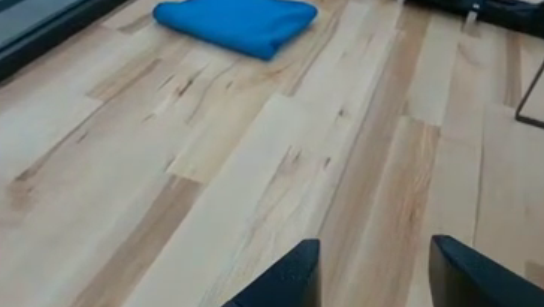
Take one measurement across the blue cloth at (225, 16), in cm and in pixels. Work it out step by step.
Actual size ≈ 15.7 cm
Edges: (166, 1), (297, 34)
Size in the image = √((297 - 166)² + (34 - 1)²) = 135 px
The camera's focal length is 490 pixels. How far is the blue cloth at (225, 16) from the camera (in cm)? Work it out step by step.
Distance from the camera = focal length · actual size / size in the image = 490 · 15.7 / 135 = 57.0 cm
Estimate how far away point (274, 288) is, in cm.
7.9
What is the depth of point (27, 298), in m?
0.30
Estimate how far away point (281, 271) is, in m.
0.09
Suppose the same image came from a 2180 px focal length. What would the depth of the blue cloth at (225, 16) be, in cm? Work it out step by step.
Distance from the camera = focal length · actual size / size in the image = 2180 · 15.7 / 135 = 253.5 cm
